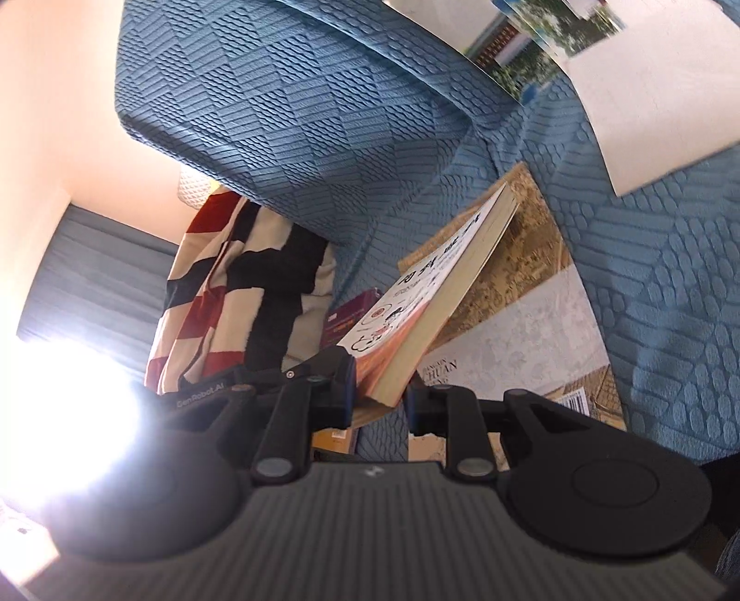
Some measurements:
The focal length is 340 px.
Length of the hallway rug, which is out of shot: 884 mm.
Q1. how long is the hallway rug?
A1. 884 mm

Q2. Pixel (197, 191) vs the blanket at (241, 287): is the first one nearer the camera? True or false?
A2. False.

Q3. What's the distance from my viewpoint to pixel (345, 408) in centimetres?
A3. Approximately 8.8 centimetres.

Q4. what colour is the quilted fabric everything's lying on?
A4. The quilted fabric is blue.

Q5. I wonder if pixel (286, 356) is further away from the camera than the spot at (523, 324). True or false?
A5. True.

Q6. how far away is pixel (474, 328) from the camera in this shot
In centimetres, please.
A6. Depth: 26.5 centimetres.

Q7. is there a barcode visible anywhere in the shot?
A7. Yes, there is.

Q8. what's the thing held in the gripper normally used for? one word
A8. Reading

